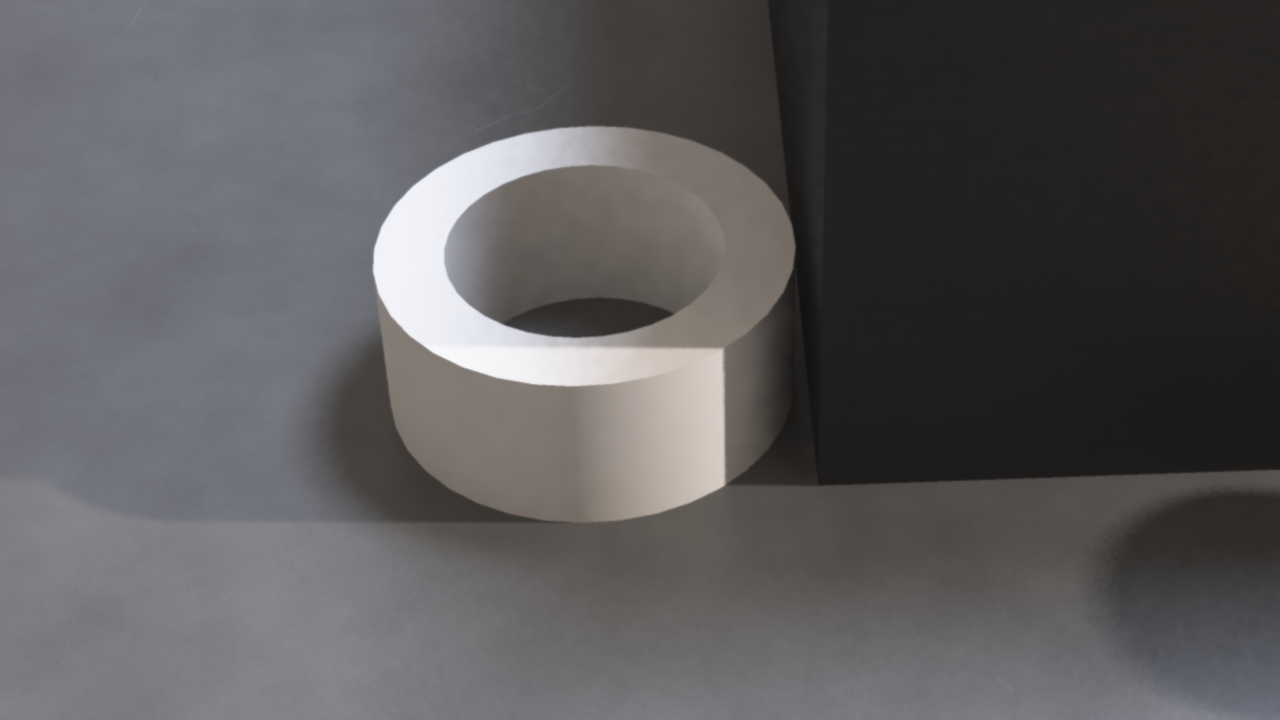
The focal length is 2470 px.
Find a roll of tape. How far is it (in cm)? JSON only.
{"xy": [588, 395], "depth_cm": 62.6}
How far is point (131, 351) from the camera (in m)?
0.715
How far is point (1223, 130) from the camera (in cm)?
59.0
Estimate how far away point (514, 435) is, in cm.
63.9
